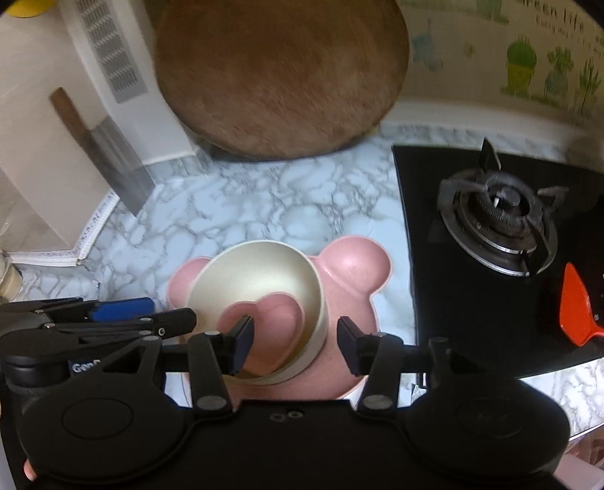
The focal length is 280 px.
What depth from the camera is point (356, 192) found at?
420mm

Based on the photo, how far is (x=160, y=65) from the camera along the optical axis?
12.48 inches

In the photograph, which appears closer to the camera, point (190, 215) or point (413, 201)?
point (413, 201)

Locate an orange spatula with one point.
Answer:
(577, 316)

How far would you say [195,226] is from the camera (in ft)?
1.447

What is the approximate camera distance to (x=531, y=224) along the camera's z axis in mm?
254

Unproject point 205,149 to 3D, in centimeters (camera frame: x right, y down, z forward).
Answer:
(-18.1, -21.5, 51.4)

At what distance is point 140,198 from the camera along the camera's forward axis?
0.504 meters

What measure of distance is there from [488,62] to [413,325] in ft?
1.710

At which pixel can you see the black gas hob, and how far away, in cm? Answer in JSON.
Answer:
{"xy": [502, 210], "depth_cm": 29.7}

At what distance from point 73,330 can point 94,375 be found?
82 mm

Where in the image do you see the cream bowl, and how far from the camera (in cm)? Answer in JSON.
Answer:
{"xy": [264, 271], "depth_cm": 24.0}

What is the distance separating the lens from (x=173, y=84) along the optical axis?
1.147ft

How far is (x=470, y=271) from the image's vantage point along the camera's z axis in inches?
11.79

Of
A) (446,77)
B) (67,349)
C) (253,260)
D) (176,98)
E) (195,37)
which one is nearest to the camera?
(67,349)

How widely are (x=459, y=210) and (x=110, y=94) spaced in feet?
2.037

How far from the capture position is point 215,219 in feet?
1.448

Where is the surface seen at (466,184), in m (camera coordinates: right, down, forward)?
(0.218, -0.093, 0.306)

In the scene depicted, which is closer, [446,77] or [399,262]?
[399,262]

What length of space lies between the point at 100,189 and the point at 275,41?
1.294 ft
